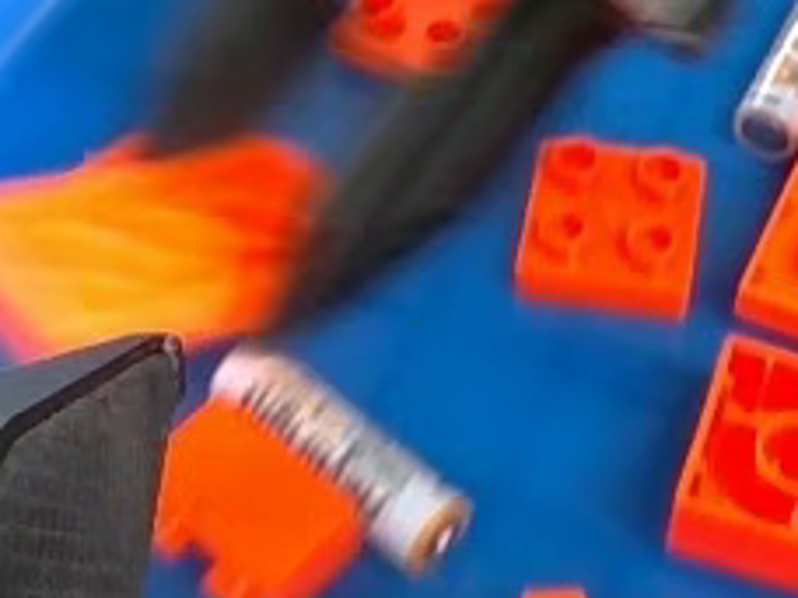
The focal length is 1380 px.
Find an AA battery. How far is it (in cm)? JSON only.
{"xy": [418, 515], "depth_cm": 20.4}
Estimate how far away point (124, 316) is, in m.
0.190
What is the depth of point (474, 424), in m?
0.224
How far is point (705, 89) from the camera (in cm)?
26.1
